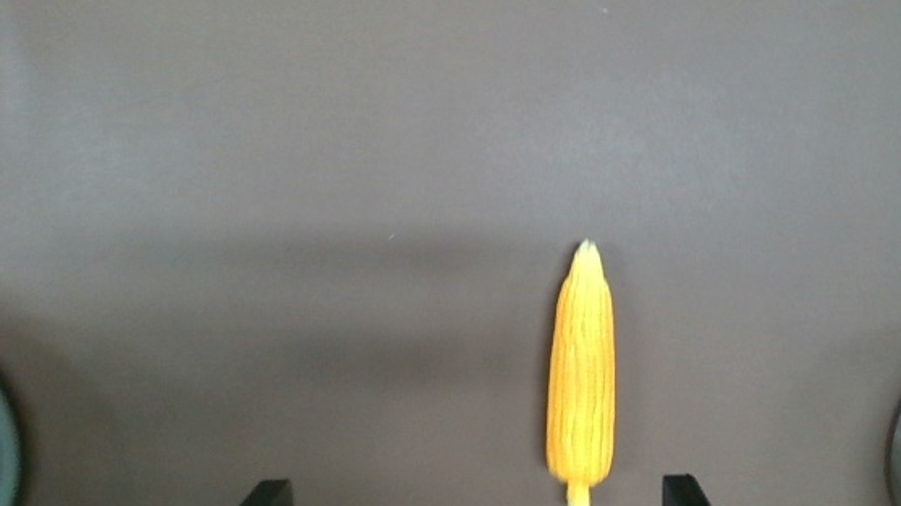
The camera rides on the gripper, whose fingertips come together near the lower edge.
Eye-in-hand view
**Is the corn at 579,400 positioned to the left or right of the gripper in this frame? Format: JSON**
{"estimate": "right"}

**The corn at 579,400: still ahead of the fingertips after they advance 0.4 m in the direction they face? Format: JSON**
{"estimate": false}

